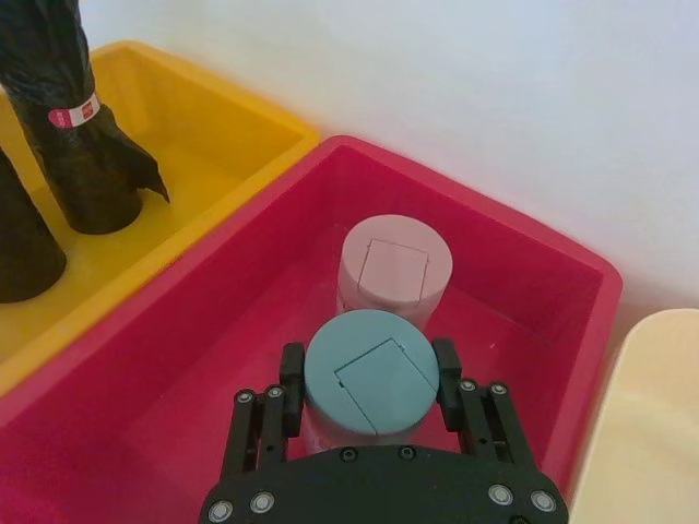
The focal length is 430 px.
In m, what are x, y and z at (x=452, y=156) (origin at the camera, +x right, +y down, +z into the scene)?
(0.057, -0.060, 0.243)

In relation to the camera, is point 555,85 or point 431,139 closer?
point 555,85

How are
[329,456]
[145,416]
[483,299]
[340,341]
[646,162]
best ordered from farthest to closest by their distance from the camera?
[483,299] → [145,416] → [646,162] → [340,341] → [329,456]

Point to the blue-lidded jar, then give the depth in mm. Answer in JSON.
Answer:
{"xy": [371, 370], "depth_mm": 162}

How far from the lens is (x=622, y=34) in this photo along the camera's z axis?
16.5 cm

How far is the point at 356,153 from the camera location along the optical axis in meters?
0.254

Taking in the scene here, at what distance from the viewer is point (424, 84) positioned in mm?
226

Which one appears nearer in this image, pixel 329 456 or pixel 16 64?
pixel 329 456

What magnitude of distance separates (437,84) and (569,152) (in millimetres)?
74

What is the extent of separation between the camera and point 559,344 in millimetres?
214

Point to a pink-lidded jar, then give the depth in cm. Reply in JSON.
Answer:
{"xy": [395, 263], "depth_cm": 18.6}

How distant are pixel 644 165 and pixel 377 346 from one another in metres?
0.144

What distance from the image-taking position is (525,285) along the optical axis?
9.59 inches

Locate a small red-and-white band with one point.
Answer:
(71, 112)

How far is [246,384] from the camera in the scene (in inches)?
9.02

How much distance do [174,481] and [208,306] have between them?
0.083 metres

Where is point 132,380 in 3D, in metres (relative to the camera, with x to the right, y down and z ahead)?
(-0.099, 0.053, 0.192)

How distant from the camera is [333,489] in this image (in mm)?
100

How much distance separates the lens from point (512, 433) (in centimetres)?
13.4

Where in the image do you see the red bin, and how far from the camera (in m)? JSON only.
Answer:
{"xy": [482, 229], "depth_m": 0.237}
